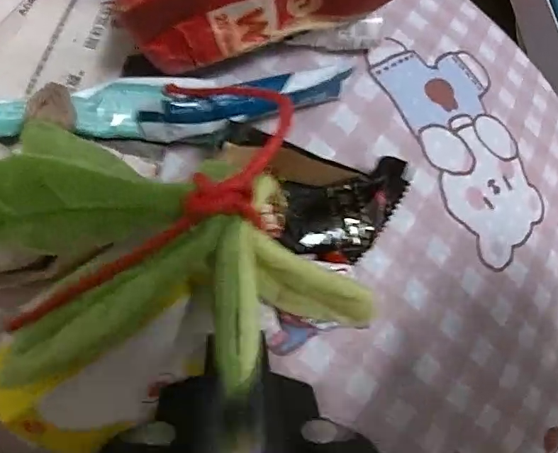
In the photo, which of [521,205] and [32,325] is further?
[521,205]

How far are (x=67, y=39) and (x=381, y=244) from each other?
0.16 m

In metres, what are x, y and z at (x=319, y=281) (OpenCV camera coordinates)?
(0.011, 0.014, 0.114)

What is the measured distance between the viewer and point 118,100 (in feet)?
0.50

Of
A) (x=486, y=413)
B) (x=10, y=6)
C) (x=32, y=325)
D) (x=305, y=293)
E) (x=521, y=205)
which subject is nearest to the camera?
(x=32, y=325)

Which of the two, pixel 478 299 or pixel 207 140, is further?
pixel 478 299

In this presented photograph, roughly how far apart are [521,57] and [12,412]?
33.1cm

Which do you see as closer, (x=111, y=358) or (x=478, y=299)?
(x=111, y=358)

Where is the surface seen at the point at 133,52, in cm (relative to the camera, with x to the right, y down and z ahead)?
(-6.1, -7.5, 16.9)

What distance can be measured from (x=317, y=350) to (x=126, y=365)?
0.08 metres

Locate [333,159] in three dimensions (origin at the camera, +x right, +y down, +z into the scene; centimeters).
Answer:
(2.4, -3.0, 19.1)

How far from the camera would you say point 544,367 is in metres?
0.20

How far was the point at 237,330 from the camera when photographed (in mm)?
99

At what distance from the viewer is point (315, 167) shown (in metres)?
0.16

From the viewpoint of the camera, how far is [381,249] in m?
0.19

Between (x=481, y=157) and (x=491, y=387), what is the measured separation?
0.387 ft

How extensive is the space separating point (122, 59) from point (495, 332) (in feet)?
0.70

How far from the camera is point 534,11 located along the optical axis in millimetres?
881

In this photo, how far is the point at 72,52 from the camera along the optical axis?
159mm

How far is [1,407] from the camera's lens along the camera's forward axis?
95 millimetres

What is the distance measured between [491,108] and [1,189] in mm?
244

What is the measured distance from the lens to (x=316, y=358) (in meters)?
0.17

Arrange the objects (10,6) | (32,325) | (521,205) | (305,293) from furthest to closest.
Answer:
1. (521,205)
2. (10,6)
3. (305,293)
4. (32,325)
